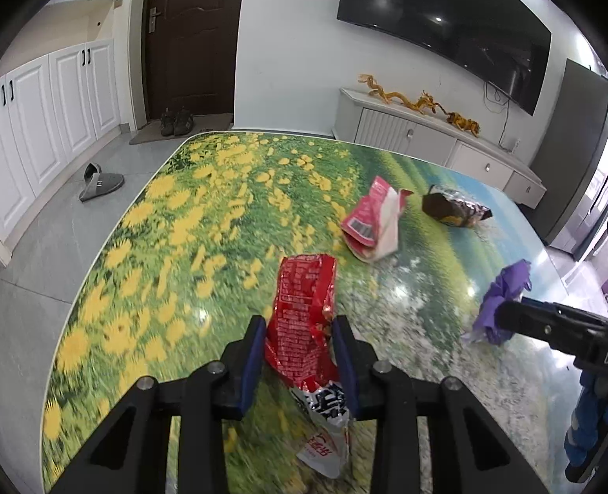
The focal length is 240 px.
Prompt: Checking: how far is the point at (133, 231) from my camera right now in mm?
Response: Roughly 165mm

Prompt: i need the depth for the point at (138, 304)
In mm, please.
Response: Roughly 125mm

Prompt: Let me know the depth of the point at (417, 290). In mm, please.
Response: Roughly 162mm

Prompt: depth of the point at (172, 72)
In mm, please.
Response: Roughly 1381mm

